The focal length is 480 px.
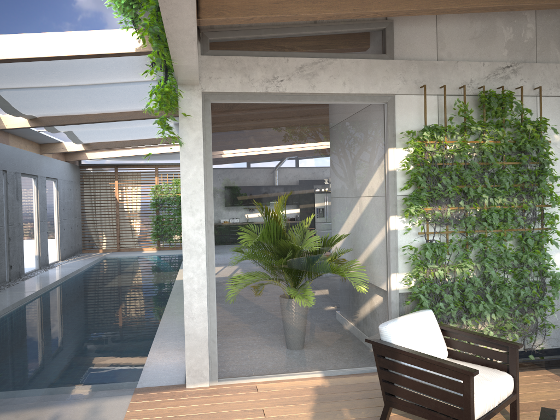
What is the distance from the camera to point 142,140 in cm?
1365

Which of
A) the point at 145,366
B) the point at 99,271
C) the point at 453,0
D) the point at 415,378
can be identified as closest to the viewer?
the point at 415,378

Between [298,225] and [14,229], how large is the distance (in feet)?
29.6

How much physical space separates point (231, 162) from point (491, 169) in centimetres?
247

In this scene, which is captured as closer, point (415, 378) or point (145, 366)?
point (415, 378)

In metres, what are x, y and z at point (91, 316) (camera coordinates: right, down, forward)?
(-2.96, 1.67, 7.59)

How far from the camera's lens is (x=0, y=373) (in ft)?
16.7

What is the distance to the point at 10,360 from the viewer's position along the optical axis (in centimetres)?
553

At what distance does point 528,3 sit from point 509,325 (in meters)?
2.96

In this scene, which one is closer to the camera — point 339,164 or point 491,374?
point 491,374

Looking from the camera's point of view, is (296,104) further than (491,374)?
Yes

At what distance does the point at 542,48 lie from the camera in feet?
16.0

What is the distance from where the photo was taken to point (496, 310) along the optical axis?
15.4 ft

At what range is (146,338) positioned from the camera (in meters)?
6.29

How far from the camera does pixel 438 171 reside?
448 cm

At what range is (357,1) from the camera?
403 centimetres

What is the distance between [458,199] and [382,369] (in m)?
1.95

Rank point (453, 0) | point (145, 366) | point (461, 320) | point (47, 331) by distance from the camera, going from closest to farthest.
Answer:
point (453, 0)
point (461, 320)
point (145, 366)
point (47, 331)

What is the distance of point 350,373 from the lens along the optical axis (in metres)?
4.60

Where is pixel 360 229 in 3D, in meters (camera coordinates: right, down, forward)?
(0.77, 0.19, 4.64)

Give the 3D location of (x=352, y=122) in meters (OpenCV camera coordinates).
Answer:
(0.69, -0.83, 4.60)

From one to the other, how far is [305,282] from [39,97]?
5.85 m

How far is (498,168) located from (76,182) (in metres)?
15.0
